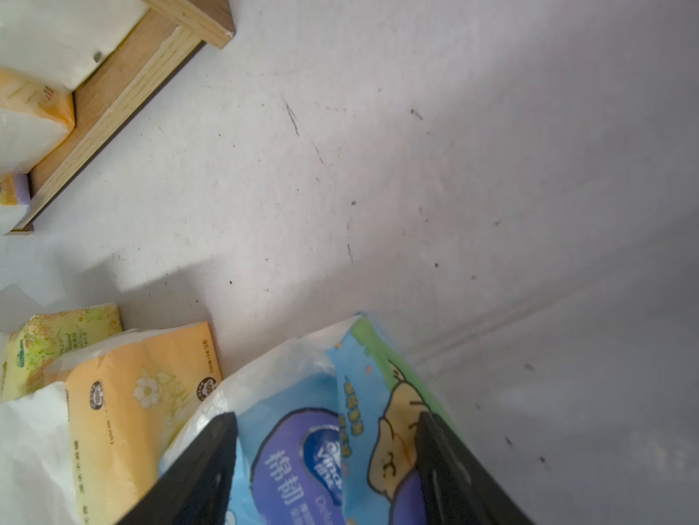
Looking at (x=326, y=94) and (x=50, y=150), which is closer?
(x=326, y=94)

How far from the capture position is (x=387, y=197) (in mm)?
107

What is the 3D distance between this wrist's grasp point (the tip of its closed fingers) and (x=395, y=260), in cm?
5.8

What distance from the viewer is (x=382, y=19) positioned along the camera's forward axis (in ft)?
0.34

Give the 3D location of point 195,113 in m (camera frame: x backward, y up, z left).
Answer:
(-0.151, 0.074, 0.083)

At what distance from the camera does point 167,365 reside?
0.432ft

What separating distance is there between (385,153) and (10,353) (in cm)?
25.6

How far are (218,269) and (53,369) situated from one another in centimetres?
10.5

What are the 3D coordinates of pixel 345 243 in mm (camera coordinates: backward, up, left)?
(-116, 7, 2)

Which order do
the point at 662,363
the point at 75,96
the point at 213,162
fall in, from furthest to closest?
the point at 75,96 > the point at 213,162 > the point at 662,363

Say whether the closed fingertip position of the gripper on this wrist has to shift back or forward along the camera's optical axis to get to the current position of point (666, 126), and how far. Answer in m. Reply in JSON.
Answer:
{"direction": "back", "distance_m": 0.020}

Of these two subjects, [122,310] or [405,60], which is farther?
[122,310]

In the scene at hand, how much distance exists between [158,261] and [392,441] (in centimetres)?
16.9

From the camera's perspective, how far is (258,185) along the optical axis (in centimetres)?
13.4

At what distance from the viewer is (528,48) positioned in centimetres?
8.6

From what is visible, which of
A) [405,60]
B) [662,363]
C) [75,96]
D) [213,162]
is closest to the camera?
[662,363]

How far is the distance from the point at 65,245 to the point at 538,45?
34.7 cm

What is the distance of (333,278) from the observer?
12.0 centimetres

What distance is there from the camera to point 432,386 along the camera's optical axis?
105 mm

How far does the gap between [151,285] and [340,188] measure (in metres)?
0.15

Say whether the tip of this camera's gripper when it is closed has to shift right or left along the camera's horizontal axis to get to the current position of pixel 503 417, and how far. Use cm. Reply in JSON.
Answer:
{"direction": "right", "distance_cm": 5.5}

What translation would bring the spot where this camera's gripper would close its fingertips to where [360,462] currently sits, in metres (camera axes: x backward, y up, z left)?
(0.018, 0.002, -0.009)

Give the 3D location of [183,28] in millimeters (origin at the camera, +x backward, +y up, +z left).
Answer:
(-127, 98, 75)

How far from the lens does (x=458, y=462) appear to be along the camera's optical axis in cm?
7.3

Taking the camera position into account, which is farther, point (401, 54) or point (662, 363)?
point (401, 54)

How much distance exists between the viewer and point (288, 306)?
0.433 ft

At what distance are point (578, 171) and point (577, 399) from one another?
0.06 metres
